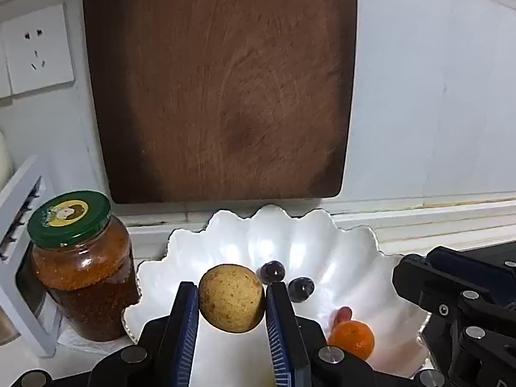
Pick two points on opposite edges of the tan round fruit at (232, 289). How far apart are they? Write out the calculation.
Physical span ≈ 2.6 cm
Edge pixels: (232, 264), (232, 333)
Apparent span = 333 - 264 = 69 px
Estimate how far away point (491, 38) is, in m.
0.30
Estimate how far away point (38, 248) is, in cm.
27.0
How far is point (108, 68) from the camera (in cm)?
29.7
